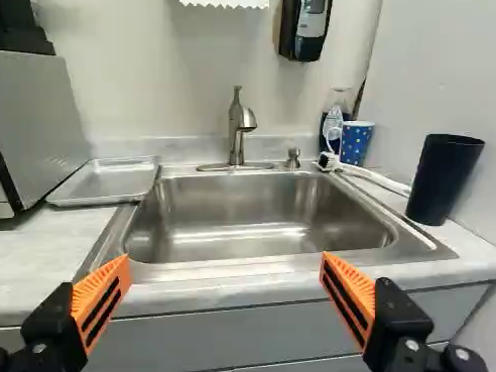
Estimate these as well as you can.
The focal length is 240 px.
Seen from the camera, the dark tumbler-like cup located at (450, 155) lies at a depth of 42 centimeters.
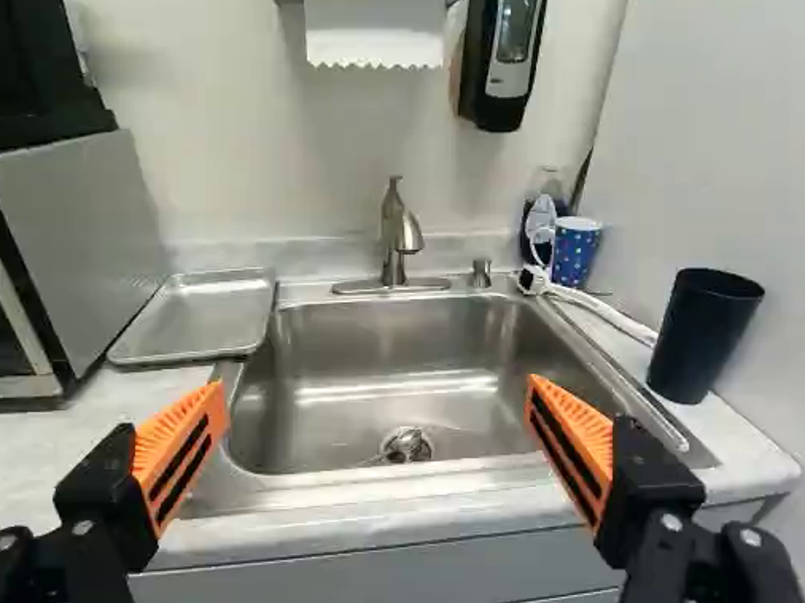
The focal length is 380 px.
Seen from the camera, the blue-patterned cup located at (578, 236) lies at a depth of 74 centimeters.
